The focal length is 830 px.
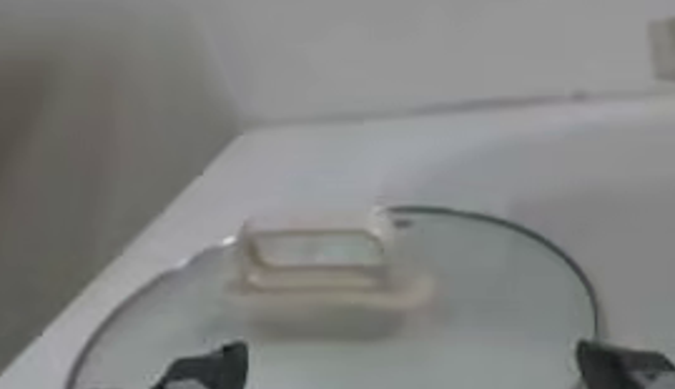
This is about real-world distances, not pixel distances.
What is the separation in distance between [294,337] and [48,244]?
55.4 centimetres

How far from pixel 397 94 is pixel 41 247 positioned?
0.443 metres

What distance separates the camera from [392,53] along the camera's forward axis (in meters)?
0.748

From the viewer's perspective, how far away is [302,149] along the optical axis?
2.387 ft

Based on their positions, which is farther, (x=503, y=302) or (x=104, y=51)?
(x=104, y=51)

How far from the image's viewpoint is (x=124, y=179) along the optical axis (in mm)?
867

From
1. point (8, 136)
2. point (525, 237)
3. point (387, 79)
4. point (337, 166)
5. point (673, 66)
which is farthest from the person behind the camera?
point (8, 136)

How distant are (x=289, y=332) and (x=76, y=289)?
55.1cm

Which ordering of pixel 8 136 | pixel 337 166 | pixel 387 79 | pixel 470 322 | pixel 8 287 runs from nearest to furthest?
pixel 470 322 < pixel 337 166 < pixel 387 79 < pixel 8 136 < pixel 8 287

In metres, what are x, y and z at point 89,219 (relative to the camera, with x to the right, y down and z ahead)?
(-0.266, 0.026, 0.898)

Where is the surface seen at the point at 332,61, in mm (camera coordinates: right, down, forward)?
(-4, -124, 764)

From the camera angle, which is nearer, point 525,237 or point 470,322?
point 470,322

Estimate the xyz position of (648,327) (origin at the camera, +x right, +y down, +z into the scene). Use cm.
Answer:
(15.7, 6.7, 41.1)

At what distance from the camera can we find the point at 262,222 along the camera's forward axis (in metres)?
0.444

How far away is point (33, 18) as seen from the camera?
812 mm

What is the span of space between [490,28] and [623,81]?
125 millimetres

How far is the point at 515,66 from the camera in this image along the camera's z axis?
727mm

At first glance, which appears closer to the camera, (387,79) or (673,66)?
(673,66)

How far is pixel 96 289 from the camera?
55.2cm

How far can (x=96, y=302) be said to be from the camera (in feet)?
1.760

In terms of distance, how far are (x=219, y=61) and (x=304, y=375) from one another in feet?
1.436

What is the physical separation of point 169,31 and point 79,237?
266 mm

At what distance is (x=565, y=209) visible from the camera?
54.4cm
